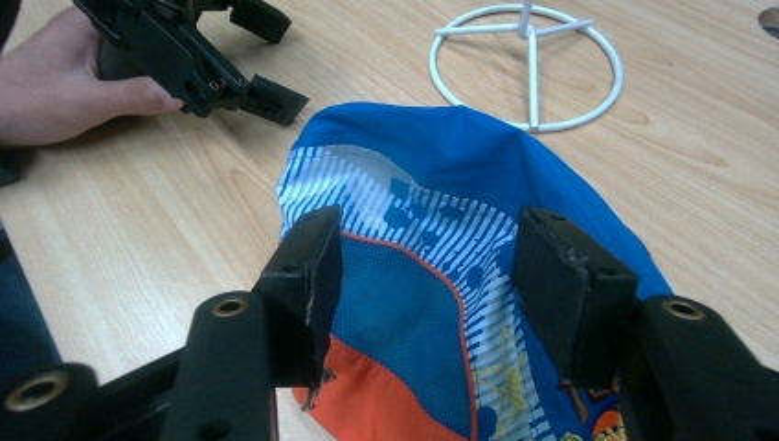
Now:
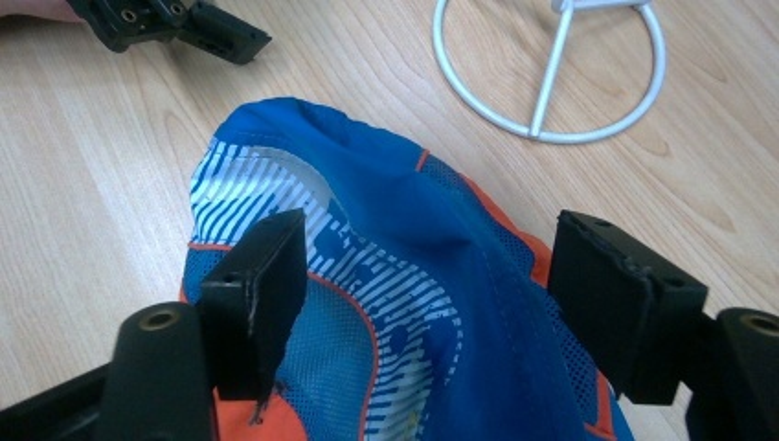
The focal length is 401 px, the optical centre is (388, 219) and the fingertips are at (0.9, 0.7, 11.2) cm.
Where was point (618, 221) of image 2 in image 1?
[626, 177]
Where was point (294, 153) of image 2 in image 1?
[360, 145]
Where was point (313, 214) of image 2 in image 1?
[378, 196]
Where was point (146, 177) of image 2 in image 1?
[223, 221]
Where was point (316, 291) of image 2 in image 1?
[394, 257]
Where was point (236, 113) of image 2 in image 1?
[311, 121]
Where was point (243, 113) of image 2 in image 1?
[317, 119]
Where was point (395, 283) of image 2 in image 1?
[460, 236]
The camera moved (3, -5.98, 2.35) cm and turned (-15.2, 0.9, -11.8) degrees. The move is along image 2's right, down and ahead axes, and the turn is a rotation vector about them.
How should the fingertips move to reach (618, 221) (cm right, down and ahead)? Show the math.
In image 1: (626, 177)
Lens distortion: small
Without the rotation = (626, 177) rotated by (15.2, -0.9, 11.8) degrees = (644, 118)
Shift in y = 118 - 221 = -103 px
Pixels from centre = 118 - 219 = -101 px
Depth = (focal length * move down - pixels from centre * move ahead) / shift = (401 * (-5.98) - (-101) * 2.35) / (-103) = (-2397.98 - (-237.35)) / (-103) = -2160.63 / (-103) = 21.0 cm
Right of the camera = (x - centre x) * depth / focal length = (618 - 388) * 21.0 / 401 = 12.0 cm
Down from the camera = (y - centre y) * depth / focal length = (221 - 219) * 21.0 / 401 = 0.1 cm
Offset = (right, down, depth) - fingertips = (12.0, 0.1, 21.0) - (0.9, 0.7, 11.2) = (11.1, -0.6, 9.8) cm
Is that point where the fingertips would close? no
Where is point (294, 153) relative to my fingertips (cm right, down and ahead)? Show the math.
In image 1: (360, 145)
Lens distortion: small
Without the rotation = (360, 145) rotated by (15.2, -0.9, 11.8) degrees = (380, 22)
Shift in y = 22 - 153 = -131 px
Pixels from centre = 22 - 219 = -197 px
Depth = (focal length * move down - pixels from centre * move ahead) / shift = (401 * (-5.98) - (-197) * 2.35) / (-131) = (-2397.98 - (-462.95)) / (-131) = -1935.03 / (-131) = 14.8 cm
Right of the camera = (x - centre x) * depth / focal length = (294 - 388) * 14.8 / 401 = -3.5 cm
Down from the camera = (y - centre y) * depth / focal length = (153 - 219) * 14.8 / 401 = -2.4 cm
Offset = (right, down, depth) - fingertips = (-3.5, -2.4, 14.8) - (0.9, 0.7, 11.2) = (-4.4, -3.1, 3.6) cm
Is that point where the fingertips would close? no
